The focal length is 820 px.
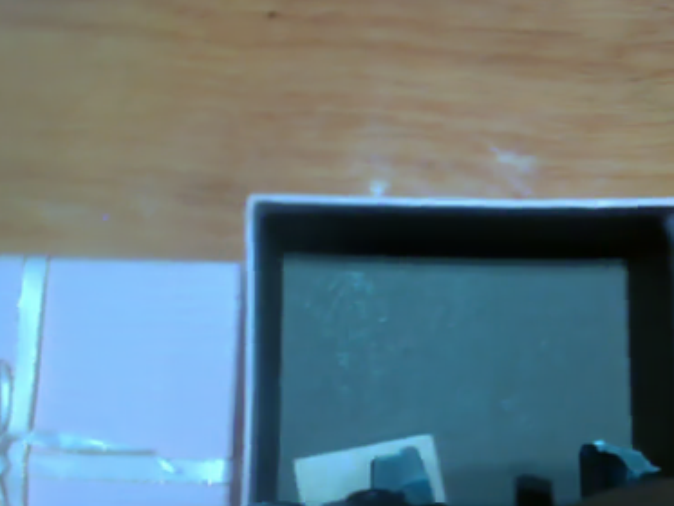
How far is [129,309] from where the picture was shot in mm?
310

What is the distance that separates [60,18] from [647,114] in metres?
0.26

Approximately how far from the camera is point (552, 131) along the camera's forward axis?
34.5 centimetres

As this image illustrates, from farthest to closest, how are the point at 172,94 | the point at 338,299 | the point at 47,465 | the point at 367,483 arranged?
1. the point at 172,94
2. the point at 338,299
3. the point at 47,465
4. the point at 367,483

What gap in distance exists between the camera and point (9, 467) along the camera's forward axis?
0.30 meters

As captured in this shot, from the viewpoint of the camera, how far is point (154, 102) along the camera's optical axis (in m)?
0.36

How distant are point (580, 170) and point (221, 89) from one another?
0.16m

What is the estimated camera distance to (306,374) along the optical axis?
33.1 centimetres

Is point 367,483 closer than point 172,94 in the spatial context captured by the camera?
Yes

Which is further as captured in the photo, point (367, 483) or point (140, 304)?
point (140, 304)

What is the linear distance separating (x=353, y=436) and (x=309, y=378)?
29mm

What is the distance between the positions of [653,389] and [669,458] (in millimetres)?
31

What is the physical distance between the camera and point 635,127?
343mm

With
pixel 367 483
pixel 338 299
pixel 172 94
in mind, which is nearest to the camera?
pixel 367 483

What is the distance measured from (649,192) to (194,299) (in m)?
0.19

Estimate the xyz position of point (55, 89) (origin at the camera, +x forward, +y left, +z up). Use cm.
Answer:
(36.3, 12.2, 7.1)

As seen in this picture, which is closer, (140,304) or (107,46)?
(140,304)

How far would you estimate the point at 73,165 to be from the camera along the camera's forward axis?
356 millimetres

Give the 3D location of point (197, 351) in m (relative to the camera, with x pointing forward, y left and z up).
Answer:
(0.305, 0.052, -0.037)

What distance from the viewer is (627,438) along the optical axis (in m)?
0.32

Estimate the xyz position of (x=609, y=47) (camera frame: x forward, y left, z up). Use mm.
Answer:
(350, -116, 87)

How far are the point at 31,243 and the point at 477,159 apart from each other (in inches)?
7.56

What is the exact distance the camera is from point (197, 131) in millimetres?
356
